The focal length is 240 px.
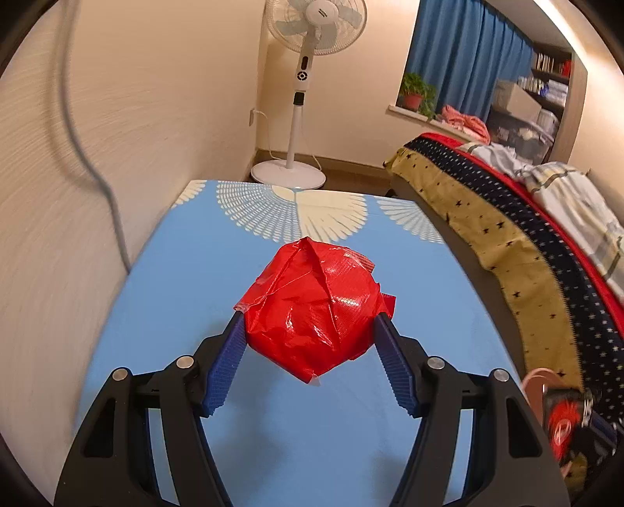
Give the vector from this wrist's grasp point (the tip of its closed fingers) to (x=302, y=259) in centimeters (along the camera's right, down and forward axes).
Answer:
(-0.5, -3.2, 0.4)

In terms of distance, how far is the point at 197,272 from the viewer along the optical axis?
25.1cm

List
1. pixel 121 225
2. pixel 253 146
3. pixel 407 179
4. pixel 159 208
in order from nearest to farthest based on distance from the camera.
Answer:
pixel 121 225 → pixel 159 208 → pixel 407 179 → pixel 253 146

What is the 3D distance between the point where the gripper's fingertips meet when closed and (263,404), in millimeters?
101

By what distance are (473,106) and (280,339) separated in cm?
266.9

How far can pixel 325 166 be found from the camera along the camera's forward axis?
141.8cm

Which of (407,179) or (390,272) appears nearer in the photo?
(390,272)

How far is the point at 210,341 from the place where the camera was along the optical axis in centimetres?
8.2

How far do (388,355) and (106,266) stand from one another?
0.257 meters

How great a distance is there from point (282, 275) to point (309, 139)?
135.7 centimetres

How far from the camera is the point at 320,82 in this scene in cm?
106.9

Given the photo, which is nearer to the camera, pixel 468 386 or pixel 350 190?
pixel 468 386

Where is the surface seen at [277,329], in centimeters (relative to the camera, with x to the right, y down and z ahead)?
(-1.6, 3.5, 10.8)

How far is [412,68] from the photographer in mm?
1447

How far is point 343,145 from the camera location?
1345 mm

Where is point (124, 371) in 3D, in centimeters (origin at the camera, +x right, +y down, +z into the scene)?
(-6.7, 4.2, 5.9)

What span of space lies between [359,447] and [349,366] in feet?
0.260

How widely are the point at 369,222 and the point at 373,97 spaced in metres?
1.174

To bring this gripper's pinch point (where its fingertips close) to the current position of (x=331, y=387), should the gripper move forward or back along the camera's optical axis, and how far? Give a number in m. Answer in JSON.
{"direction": "forward", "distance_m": 0.056}

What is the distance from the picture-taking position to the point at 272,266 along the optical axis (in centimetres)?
13.5

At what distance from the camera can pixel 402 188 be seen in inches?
38.70

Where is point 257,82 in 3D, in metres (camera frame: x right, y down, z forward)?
(-0.261, -0.820, 0.905)

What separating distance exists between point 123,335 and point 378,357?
250 millimetres

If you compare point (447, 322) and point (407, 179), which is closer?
point (447, 322)

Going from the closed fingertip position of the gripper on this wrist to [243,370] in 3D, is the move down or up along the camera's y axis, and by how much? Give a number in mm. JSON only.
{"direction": "down", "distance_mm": 65}

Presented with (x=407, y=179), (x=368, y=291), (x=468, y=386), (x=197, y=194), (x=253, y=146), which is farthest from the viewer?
(x=253, y=146)

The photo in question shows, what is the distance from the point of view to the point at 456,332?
0.245 m
